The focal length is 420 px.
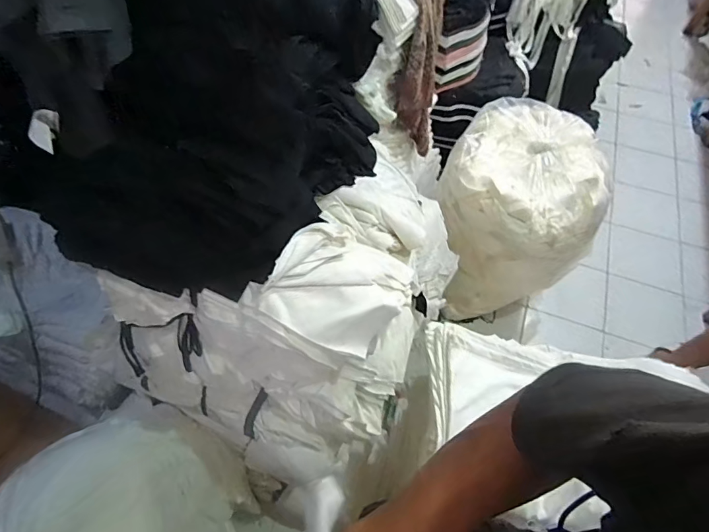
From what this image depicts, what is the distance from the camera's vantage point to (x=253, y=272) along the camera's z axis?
2.166 ft

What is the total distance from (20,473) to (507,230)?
1350mm

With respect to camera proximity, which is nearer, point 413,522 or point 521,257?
point 413,522

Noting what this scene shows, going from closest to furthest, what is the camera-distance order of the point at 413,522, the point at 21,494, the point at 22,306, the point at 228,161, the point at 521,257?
the point at 413,522
the point at 228,161
the point at 21,494
the point at 22,306
the point at 521,257

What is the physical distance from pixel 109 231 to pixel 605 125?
101.80 inches

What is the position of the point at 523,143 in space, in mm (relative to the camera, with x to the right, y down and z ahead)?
(529, -382, 1303)

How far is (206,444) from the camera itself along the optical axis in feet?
3.69

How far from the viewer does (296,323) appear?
26.41 inches

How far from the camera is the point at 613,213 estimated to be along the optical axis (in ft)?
6.58

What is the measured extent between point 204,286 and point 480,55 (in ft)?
4.94

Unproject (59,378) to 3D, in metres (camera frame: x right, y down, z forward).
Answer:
(-0.819, 0.312, 1.158)

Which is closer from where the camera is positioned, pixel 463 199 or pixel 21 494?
pixel 21 494

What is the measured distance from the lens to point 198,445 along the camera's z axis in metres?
1.12

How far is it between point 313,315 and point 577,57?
1.95 m

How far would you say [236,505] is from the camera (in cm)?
115.0

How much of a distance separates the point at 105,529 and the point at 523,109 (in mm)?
1572

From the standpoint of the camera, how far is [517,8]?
6.068 ft

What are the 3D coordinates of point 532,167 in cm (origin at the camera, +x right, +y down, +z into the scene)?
(52.5, -29.1, 123.3)

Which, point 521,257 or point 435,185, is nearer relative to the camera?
point 521,257

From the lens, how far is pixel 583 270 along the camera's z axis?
1757mm

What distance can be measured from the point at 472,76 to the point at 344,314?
139.0 cm

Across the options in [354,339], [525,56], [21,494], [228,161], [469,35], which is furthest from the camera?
[525,56]

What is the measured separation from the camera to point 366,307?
70.7 cm
